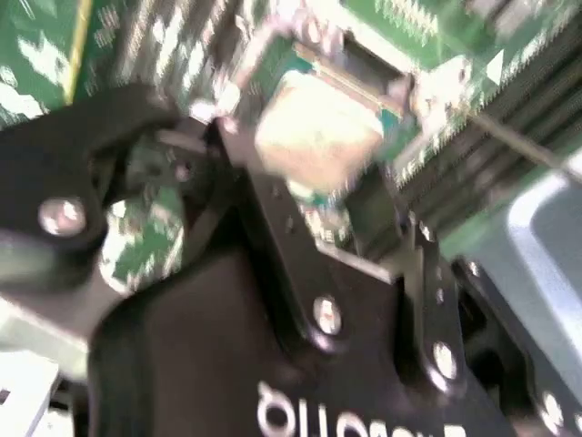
Tell me how far into the scene the spot at (118, 266) sits, measured from the camera. about 20.3 cm
Say which is more distant from the camera: the spot at (388, 386) or the spot at (552, 228). the spot at (552, 228)
How far does the spot at (476, 165) lie from the point of view of this shot? about 14.7 cm
Check whether the distance from the camera to the spot at (358, 282) is below 4 cm. nope
distance from camera to the spot at (347, 108)? about 13.1 cm
If I'm looking through this camera, how far away is the spot at (408, 24)? about 11.4 cm
Length of the straight line joining the spot at (358, 282) and the spot at (408, 24)? about 8.4 cm
